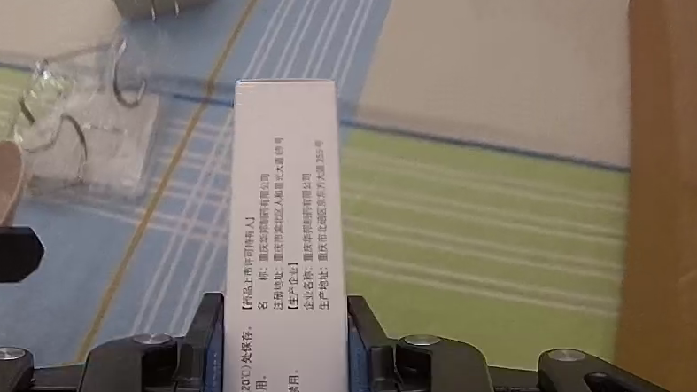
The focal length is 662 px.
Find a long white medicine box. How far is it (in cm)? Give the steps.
Position in the image: (284, 213)
Edge pixels: (226, 287), (344, 287)
Size in the image = 344 - 226 = 118 px
Actual size: about 2.1 cm
Depth = focal length * actual size / size in the image = 662 * 2.1 / 118 = 11.8 cm
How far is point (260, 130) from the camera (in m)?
0.13
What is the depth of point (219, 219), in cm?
27.7
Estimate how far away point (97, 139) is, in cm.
30.5
